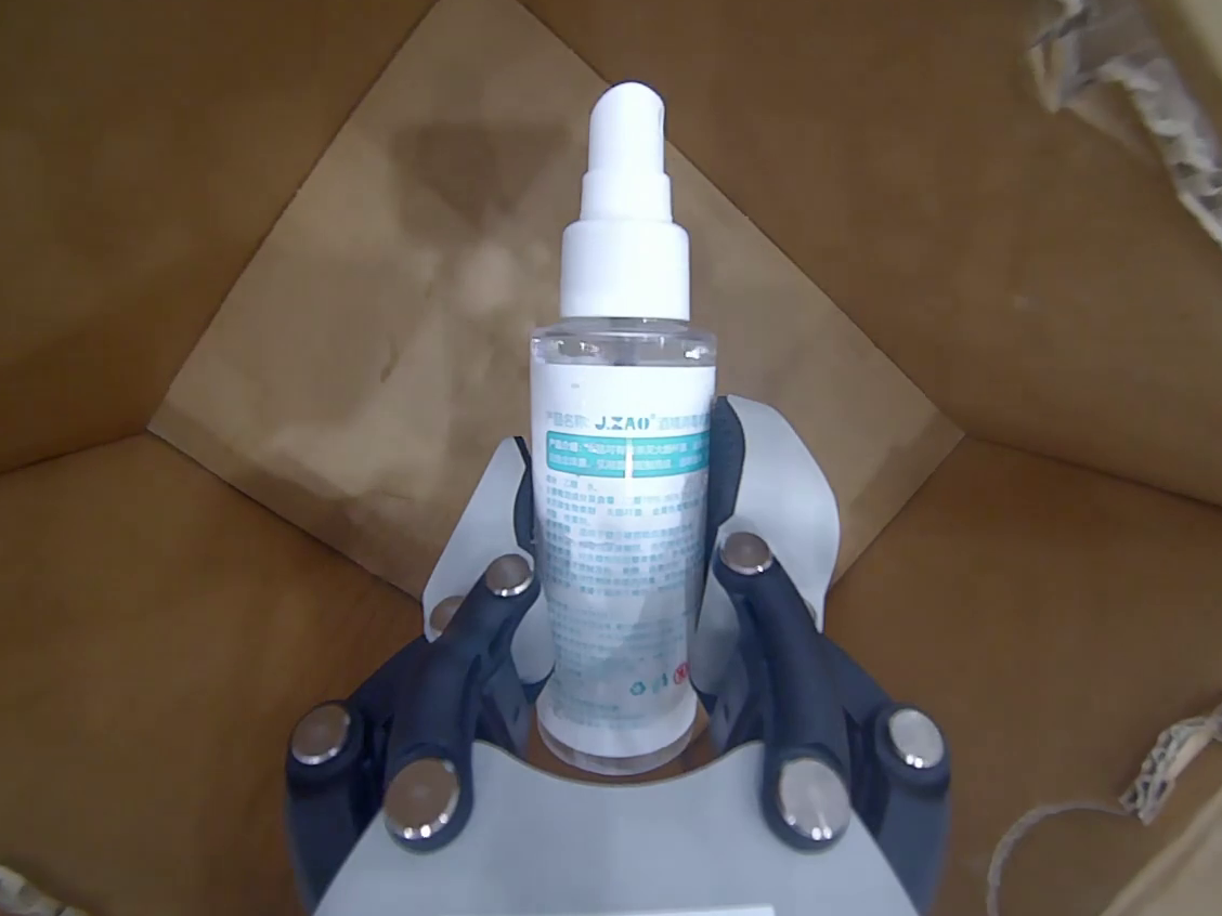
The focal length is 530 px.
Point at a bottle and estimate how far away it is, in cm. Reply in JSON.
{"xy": [621, 376], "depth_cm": 9.5}
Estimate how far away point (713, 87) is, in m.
0.15
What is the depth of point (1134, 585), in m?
0.16
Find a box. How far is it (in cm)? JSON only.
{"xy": [987, 201], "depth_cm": 11.9}
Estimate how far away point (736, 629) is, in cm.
8.3
